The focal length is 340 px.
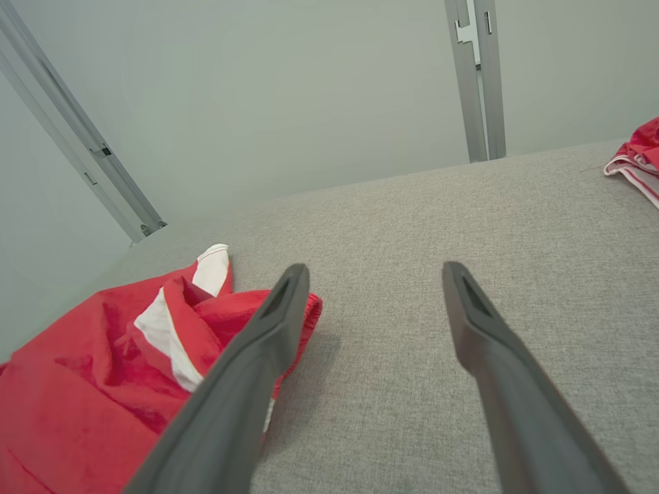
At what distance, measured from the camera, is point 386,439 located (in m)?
0.179

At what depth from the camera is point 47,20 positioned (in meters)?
0.829

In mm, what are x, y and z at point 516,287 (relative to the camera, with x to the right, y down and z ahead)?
(126, 27, 217)

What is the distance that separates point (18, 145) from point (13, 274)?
0.290 m

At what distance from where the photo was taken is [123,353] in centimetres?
25.7

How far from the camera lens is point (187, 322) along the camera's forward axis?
0.209 metres

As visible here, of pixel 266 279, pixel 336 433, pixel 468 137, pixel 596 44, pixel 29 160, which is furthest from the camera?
pixel 29 160

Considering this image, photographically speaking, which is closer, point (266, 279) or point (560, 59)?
point (266, 279)

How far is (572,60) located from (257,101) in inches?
24.68

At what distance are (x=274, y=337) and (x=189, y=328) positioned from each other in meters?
0.143

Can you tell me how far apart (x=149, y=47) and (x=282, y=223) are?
647mm

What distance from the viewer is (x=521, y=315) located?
7.84 inches

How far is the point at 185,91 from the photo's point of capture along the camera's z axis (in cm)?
82.6

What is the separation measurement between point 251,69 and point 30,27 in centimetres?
60.8

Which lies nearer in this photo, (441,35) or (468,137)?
(441,35)

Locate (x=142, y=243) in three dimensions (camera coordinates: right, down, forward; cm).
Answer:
(-31.8, -0.5, 60.8)

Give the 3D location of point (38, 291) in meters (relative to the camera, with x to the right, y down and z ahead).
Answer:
(-0.654, 0.101, 0.805)

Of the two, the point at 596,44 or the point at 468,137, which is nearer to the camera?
the point at 596,44

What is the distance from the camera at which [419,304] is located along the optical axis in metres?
0.238

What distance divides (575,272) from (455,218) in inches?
4.60

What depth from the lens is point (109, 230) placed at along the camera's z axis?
0.964m

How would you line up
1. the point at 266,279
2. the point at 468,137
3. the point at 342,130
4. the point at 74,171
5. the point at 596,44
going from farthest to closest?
1. the point at 74,171
2. the point at 342,130
3. the point at 468,137
4. the point at 596,44
5. the point at 266,279

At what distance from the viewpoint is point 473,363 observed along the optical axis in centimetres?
7.9
